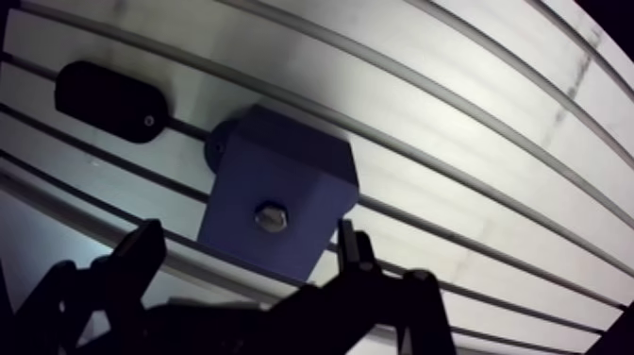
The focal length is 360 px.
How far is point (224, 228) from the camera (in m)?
0.208
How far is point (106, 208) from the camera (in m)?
0.290
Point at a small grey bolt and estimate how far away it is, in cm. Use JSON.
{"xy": [272, 218], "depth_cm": 20.2}
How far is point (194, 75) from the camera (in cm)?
23.6
